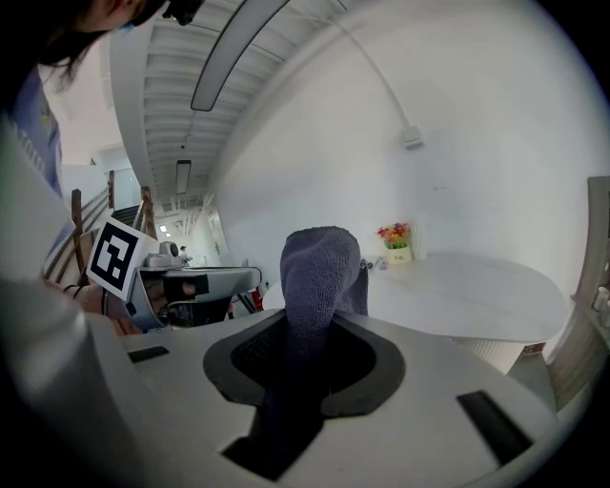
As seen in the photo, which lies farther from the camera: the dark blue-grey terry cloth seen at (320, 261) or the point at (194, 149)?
point at (194, 149)

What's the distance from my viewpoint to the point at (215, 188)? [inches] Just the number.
96.2

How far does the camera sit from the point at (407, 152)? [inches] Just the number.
21.6

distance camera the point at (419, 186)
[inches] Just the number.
22.1

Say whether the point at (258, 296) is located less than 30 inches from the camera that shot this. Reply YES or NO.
NO.

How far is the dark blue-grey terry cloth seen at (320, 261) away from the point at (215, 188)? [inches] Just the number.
122.4

